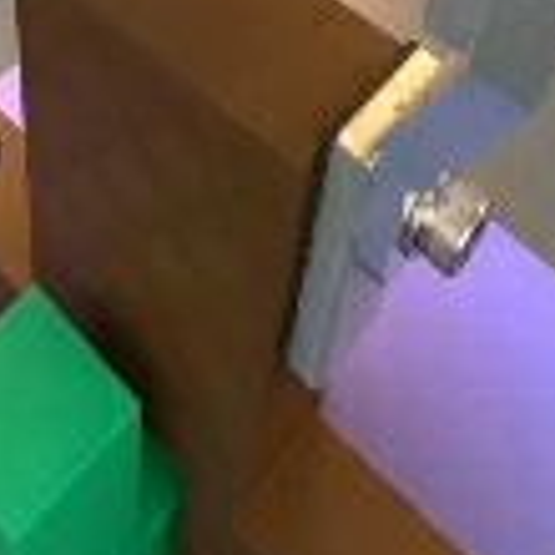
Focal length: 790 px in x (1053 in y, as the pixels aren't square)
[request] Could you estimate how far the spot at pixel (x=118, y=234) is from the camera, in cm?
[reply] 15.1 centimetres, roughly.
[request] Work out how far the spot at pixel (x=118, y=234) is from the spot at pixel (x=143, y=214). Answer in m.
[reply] 0.011 metres
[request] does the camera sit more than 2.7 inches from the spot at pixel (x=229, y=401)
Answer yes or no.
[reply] Yes
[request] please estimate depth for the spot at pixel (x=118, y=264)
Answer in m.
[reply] Depth: 0.155 metres.
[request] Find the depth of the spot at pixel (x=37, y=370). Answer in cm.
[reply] Approximately 14.4 centimetres.
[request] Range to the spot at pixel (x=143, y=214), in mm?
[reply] The depth is 143 millimetres.
